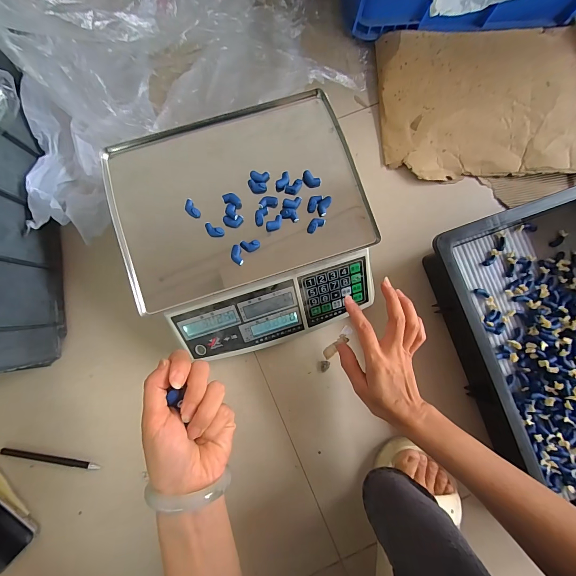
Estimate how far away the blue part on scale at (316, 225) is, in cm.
35.7
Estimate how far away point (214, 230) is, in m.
0.343
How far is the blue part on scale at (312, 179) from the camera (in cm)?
36.0
